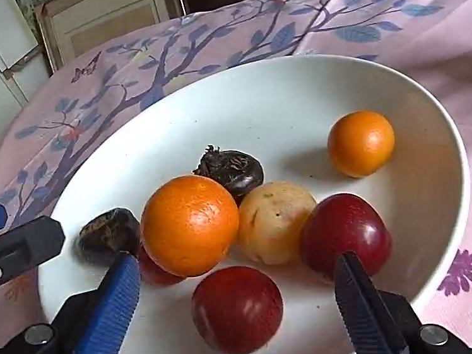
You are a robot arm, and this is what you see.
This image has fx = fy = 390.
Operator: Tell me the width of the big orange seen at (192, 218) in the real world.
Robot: 4.0cm
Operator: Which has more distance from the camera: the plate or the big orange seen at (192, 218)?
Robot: the plate
